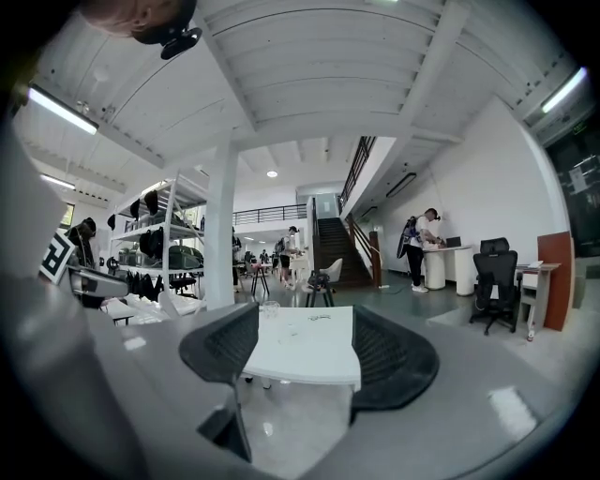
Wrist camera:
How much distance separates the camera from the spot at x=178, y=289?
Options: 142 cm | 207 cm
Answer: 207 cm
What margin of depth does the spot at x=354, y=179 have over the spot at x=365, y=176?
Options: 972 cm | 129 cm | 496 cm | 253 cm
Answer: 129 cm
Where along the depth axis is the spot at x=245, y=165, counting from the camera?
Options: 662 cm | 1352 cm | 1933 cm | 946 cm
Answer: 662 cm
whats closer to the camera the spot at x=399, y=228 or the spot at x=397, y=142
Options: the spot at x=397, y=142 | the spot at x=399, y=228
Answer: the spot at x=397, y=142
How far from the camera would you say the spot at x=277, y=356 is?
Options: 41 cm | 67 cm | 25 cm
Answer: 41 cm
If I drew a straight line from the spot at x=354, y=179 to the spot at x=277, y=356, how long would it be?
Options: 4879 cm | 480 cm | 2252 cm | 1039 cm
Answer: 480 cm
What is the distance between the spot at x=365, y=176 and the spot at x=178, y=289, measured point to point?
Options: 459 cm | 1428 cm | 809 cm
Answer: 459 cm
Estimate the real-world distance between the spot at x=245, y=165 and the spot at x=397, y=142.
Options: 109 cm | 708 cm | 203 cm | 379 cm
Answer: 708 cm
